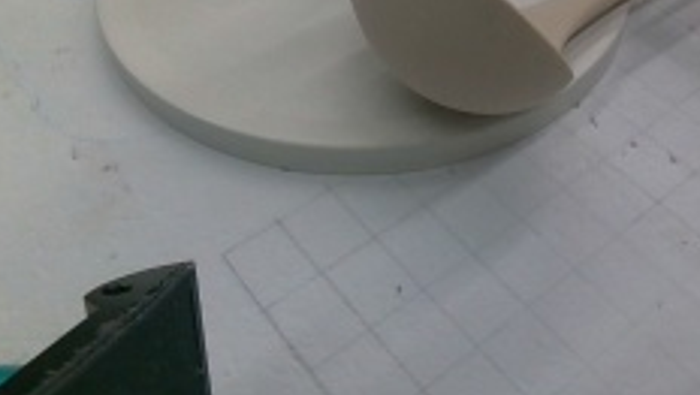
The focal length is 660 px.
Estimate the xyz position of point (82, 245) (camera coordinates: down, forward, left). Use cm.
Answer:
(1.5, 21.0, 7.9)

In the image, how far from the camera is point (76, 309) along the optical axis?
0.645 feet

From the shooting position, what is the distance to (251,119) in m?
0.222

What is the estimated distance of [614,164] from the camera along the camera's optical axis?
0.210m

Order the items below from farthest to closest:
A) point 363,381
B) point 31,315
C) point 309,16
point 309,16, point 31,315, point 363,381

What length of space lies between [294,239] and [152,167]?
57 mm

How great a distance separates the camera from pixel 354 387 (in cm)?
17.2

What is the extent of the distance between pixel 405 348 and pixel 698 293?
0.087 m

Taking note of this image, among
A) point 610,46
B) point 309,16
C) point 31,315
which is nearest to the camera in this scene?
point 31,315

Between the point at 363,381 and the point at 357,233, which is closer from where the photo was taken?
the point at 363,381

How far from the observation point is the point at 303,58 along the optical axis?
0.783ft

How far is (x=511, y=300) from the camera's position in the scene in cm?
18.3

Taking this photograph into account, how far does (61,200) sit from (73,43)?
7.6 centimetres

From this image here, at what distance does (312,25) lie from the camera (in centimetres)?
24.9

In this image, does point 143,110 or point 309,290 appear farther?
point 143,110

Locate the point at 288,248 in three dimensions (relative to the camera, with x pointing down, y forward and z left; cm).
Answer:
(1.6, 20.2, 1.8)

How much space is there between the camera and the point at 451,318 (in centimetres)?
18.2

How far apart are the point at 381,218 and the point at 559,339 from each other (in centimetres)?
6.6

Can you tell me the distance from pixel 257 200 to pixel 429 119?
61mm

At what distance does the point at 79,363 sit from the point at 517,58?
0.419ft

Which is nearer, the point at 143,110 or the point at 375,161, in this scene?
the point at 375,161

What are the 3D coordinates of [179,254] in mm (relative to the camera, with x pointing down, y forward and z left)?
(18, 205, 50)

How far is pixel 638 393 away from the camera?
6.39 inches
